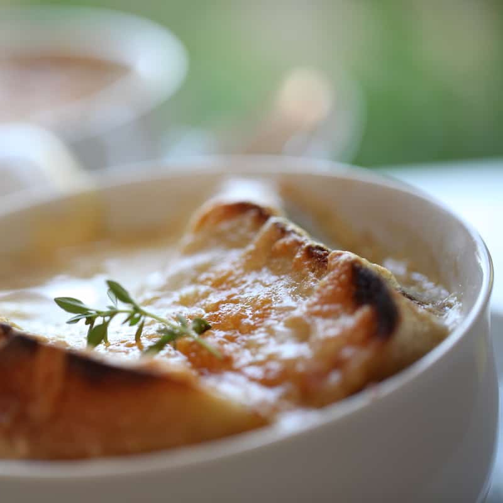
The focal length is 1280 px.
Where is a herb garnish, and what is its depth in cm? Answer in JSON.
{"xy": [133, 320], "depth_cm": 23.0}
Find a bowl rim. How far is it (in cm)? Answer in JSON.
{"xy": [156, 456], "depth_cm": 18.9}
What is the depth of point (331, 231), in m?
0.287
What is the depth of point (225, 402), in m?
0.196
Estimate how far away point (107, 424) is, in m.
0.198
